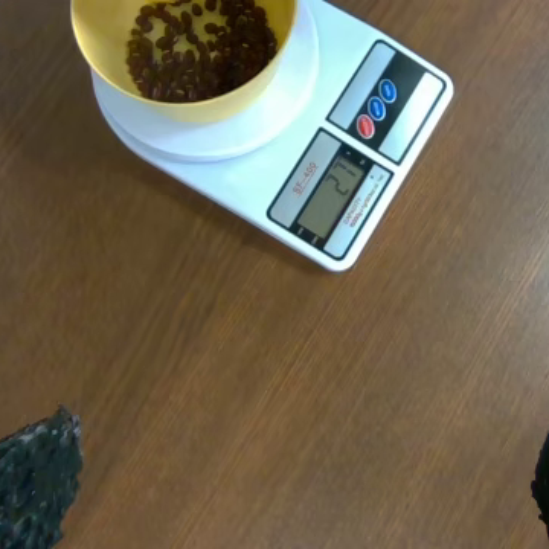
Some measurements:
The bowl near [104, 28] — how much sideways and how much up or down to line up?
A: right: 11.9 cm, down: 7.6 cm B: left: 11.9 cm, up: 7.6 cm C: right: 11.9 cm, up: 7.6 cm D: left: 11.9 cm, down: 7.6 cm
B: left: 11.9 cm, up: 7.6 cm
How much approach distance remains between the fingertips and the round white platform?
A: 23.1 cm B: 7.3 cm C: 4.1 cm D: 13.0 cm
A: 23.1 cm
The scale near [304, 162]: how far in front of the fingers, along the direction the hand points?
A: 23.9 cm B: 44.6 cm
A: 23.9 cm
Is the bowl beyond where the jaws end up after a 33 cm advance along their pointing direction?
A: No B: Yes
A: No
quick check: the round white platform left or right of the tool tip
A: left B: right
A: left
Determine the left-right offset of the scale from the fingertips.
left: 0.7 cm
